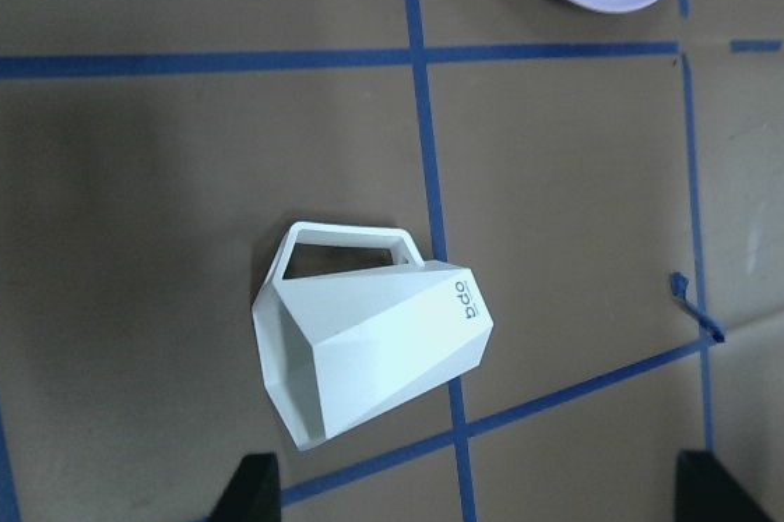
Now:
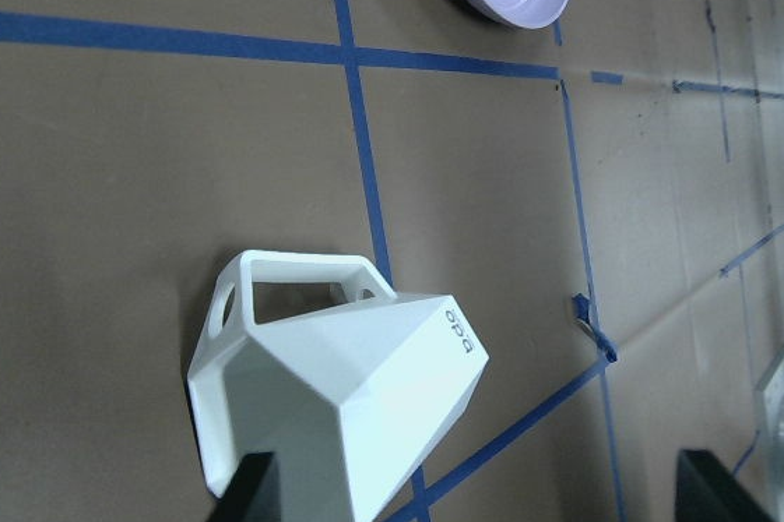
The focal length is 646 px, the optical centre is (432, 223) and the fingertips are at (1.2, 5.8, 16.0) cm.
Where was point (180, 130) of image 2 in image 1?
[259, 128]
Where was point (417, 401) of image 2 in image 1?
[398, 351]
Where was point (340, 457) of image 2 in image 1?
[316, 383]
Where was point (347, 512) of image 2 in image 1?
[322, 423]
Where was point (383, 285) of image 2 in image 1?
[415, 255]
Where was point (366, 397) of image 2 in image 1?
[344, 343]
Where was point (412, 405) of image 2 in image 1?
[392, 354]
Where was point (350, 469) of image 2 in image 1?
[320, 393]
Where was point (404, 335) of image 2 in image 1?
[401, 299]
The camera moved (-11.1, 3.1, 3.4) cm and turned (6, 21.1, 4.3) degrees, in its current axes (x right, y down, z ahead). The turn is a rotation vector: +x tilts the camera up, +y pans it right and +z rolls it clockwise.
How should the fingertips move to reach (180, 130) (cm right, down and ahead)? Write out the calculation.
Match in image 1: (259, 128)
Lens distortion: small
With the camera's turn undone = (259, 128) rotated by (-6, -21.1, -4.3) degrees = (-41, 211)
Shift in x = -41 - 180 = -221 px
Pixels from centre = -41 - 432 = -473 px
Depth = (focal length * move right - pixels from centre * move ahead) / shift = (646 * (-11.1) - (-473) * 3.4) / (-221) = (-7170.6 - (-1608.2)) / (-221) = -5562.4 / (-221) = 25.2 cm
Right of the camera = (x - centre x) * depth / focal length = (180 - 432) * 25.2 / 646 = -9.8 cm
Down from the camera = (y - centre y) * depth / focal length = (130 - 223) * 25.2 / 646 = -3.6 cm
From the fingertips = (right, down, depth) - fingertips = (-9.8, -3.6, 25.2) - (1.2, 5.8, 16.0) = (-11.0, -9.4, 9.2) cm
Between the fingers? no
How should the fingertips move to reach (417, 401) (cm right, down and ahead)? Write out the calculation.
Match in image 1: (398, 351)
Lens distortion: small
With the camera's turn undone = (398, 351) rotated by (-6, -21.1, -4.3) degrees = (152, 451)
Shift in x = 152 - 417 = -265 px
Pixels from centre = 152 - 432 = -280 px
Depth = (focal length * move right - pixels from centre * move ahead) / shift = (646 * (-11.1) - (-280) * 3.4) / (-265) = (-7170.6 - (-952)) / (-265) = -6218.6 / (-265) = 23.5 cm
Right of the camera = (x - centre x) * depth / focal length = (417 - 432) * 23.5 / 646 = -0.5 cm
Down from the camera = (y - centre y) * depth / focal length = (401 - 223) * 23.5 / 646 = 6.5 cm
From the fingertips = (right, down, depth) - fingertips = (-0.5, 6.5, 23.5) - (1.2, 5.8, 16.0) = (-1.7, 0.7, 7.5) cm
Between the fingers? no
